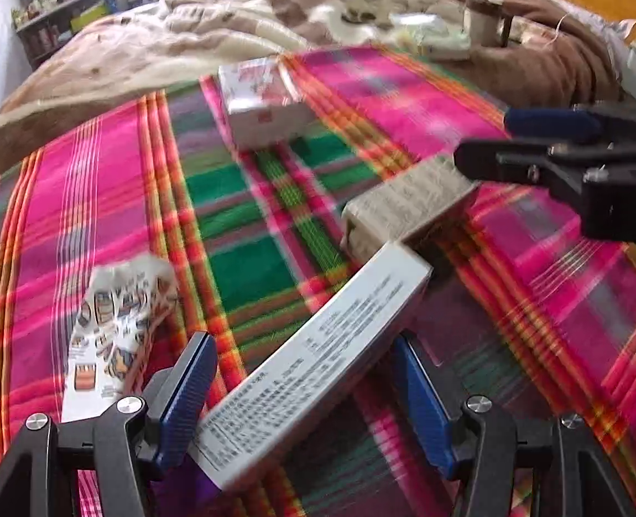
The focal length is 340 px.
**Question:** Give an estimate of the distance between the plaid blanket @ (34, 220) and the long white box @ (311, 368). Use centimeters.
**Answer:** 24 centimeters

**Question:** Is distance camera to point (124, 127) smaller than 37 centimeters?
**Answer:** yes

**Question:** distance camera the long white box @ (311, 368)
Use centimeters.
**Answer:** 10 centimeters

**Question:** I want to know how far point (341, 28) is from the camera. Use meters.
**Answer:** 0.55 meters

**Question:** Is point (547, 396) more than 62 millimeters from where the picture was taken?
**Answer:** yes

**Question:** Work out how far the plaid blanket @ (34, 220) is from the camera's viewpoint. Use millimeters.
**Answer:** 193 millimeters

